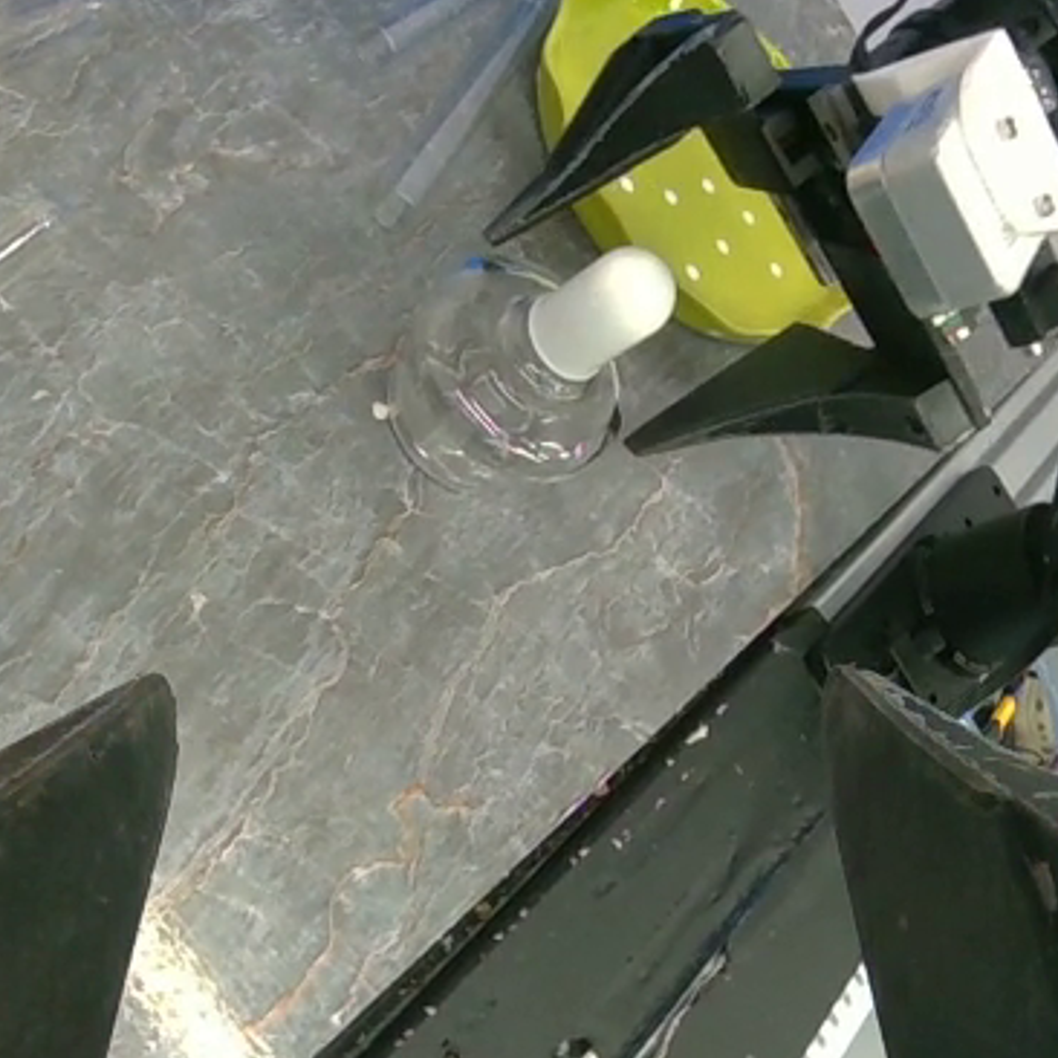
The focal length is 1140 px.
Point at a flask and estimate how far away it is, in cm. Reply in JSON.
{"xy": [501, 400], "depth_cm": 35.2}
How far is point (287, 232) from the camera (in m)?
0.390
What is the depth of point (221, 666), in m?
0.328
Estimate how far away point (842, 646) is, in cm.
47.9
